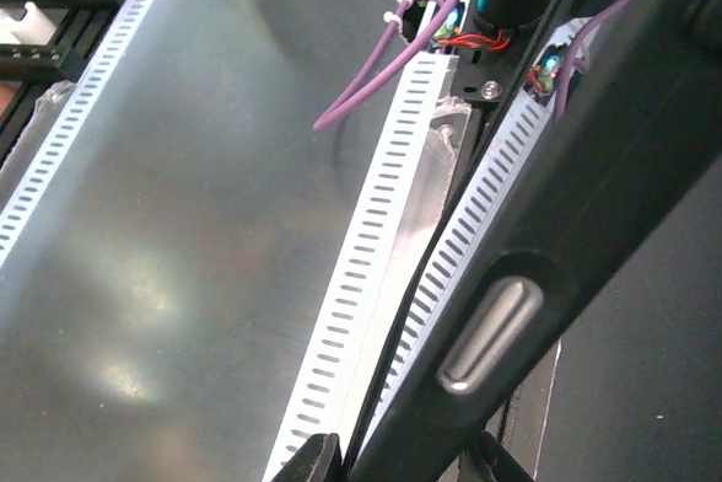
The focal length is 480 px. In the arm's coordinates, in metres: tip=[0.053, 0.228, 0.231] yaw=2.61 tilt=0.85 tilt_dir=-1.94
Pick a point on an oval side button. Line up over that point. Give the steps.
Oval side button: at (491, 339)
Going straight down, the gripper lands at: (401, 458)
Gap right in the image ≈ 0.018 m
Gap up in the image ≈ 0.013 m
Image right, in the arm's axes = (cos(yaw), sin(yaw)) = (cos(2.61), sin(2.61)) = (-0.862, 0.507)
Image up, in the arm's axes = (-sin(yaw), cos(yaw)) = (-0.507, -0.862)
Move = gap right · image right + gap up · image up = 0.018 · (-0.862, 0.507) + 0.013 · (-0.507, -0.862) = (-0.022, -0.002) m
Target = tip + move = (0.053, 0.228) + (-0.022, -0.002) = (0.031, 0.226) m
Distance to move = √((-0.022)² + (-0.002)²) = 0.022 m
Lined up already (within 0.02 m)? 0.022 ≥ 0.02, so no
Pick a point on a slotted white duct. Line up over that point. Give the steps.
Slotted white duct: at (357, 277)
Going straight down, the gripper lands at: (401, 458)
Gap right in the image ≈ -0.074 m
Gap up in the image ≈ 0.142 m
Image right, in the arm's axes = (cos(yaw), sin(yaw)) = (cos(2.61), sin(2.61)) = (-0.862, 0.507)
Image up, in the arm's axes = (-sin(yaw), cos(yaw)) = (-0.507, -0.862)
Move = gap right · image right + gap up · image up = -0.074 · (-0.862, 0.507) + 0.142 · (-0.507, -0.862) = (-0.008, -0.160) m
Target = tip + move = (0.053, 0.228) + (-0.008, -0.160) = (0.045, 0.068) m
Distance to move = √((-0.008)² + (-0.160)²) = 0.160 m
Lined up already (within 0.02 m)? 0.160 ≥ 0.02, so no
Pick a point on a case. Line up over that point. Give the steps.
Case: at (577, 203)
Going straight down, the gripper lands at: (401, 458)
Gap right in the image ≈ 0.028 m
Gap up in the image ≈ 0.023 m
Image right, in the arm's axes = (cos(yaw), sin(yaw)) = (cos(2.61), sin(2.61)) = (-0.862, 0.507)
Image up, in the arm's axes = (-sin(yaw), cos(yaw)) = (-0.507, -0.862)
Move = gap right · image right + gap up · image up = 0.028 · (-0.862, 0.507) + 0.023 · (-0.507, -0.862) = (-0.036, -0.006) m
Target = tip + move = (0.053, 0.228) + (-0.036, -0.006) = (0.017, 0.222) m
Distance to move = √((-0.036)² + (-0.006)²) = 0.036 m
Lined up already (within 0.02 m)? 0.036 ≥ 0.02, so no
